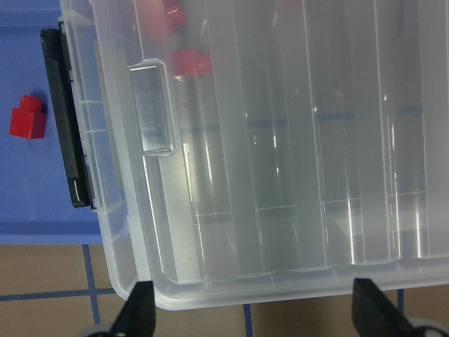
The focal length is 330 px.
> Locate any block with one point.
(28, 117)
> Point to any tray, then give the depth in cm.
(28, 203), 48 centimeters
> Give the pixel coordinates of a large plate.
I can't spot any large plate.
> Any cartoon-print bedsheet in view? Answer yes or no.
No.
